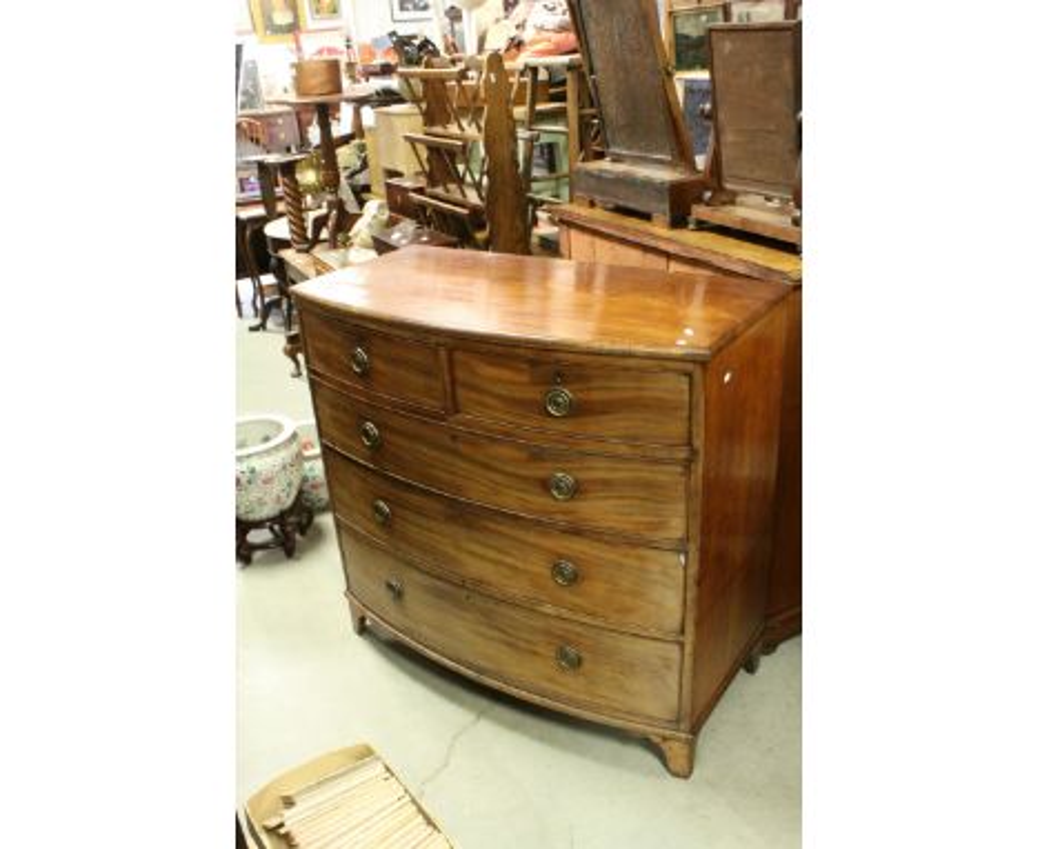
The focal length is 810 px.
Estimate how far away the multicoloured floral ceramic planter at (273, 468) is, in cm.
271.3
